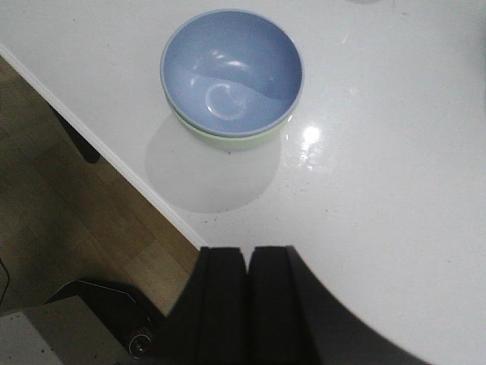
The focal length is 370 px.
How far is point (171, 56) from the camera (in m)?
0.361
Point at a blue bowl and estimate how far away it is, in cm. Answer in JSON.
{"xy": [231, 66], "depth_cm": 41.2}
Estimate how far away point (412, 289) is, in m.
0.342
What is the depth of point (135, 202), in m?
1.178
